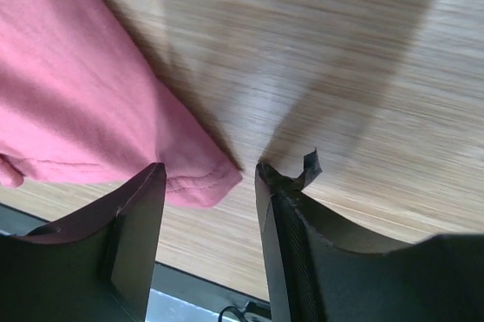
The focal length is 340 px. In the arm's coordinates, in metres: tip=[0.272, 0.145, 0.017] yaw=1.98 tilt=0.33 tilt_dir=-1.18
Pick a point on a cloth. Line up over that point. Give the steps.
Cloth: pixel (51, 96)
Going straight down, the gripper lands at: (209, 169)
Gap right in the image ≈ -0.069 m
Gap up in the image ≈ 0.025 m
Image right, in the arm's axes = (cos(yaw), sin(yaw)) = (cos(1.98), sin(1.98)) = (-0.398, 0.917)
Image up, in the arm's axes = (-sin(yaw), cos(yaw)) = (-0.917, -0.398)
Move = gap right × image right + gap up × image up = -0.069 × (-0.398, 0.917) + 0.025 × (-0.917, -0.398) = (0.005, -0.073) m
New position = tip + move = (0.272, 0.145) + (0.005, -0.073) = (0.277, 0.072) m
Distance to move = √(0.005² + (-0.073)²) = 0.073 m
Already lined up (within 0.02 m)? 0.073 ≥ 0.02, so no
